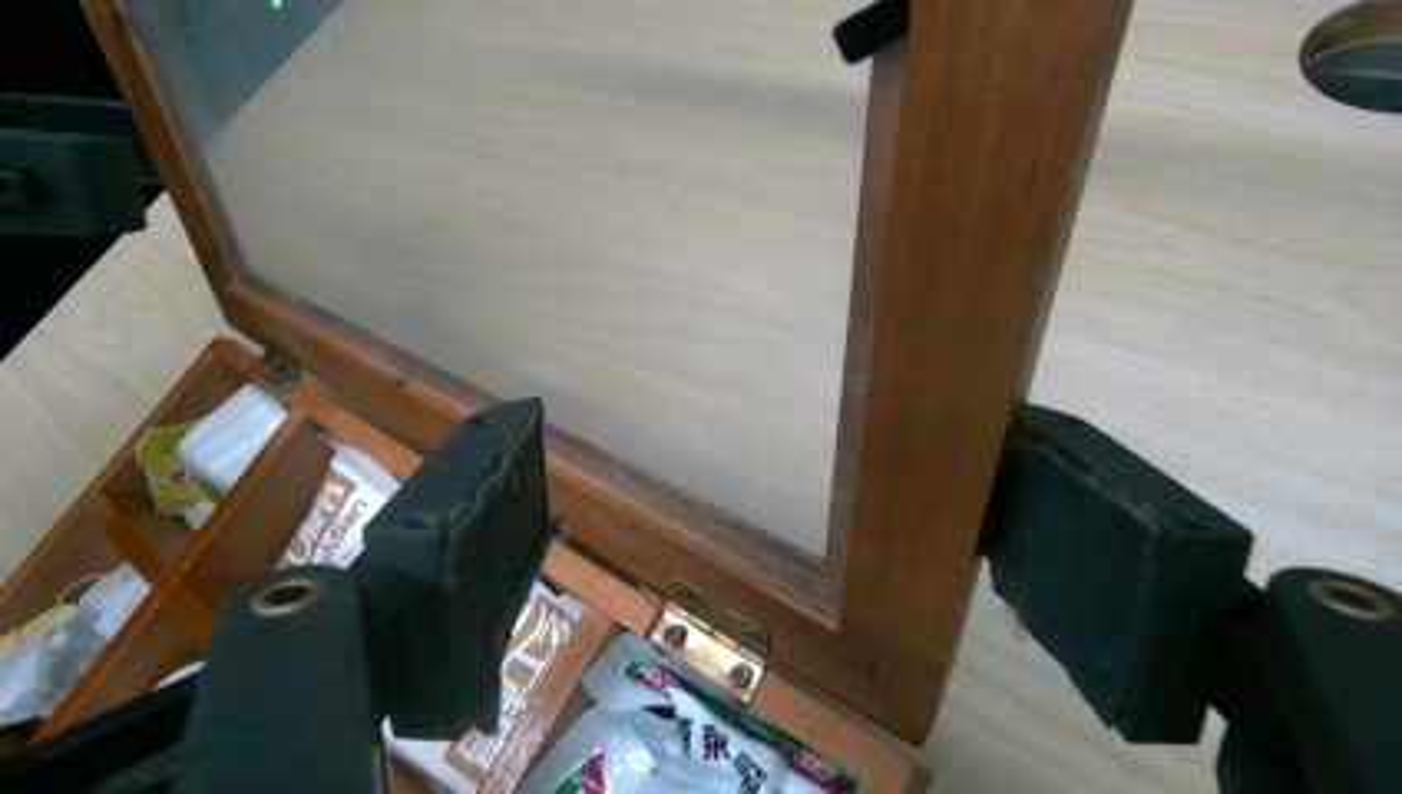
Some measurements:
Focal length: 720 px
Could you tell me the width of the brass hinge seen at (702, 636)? It measures about 0.012 meters.
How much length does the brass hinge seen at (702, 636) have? 0.024 meters end to end.
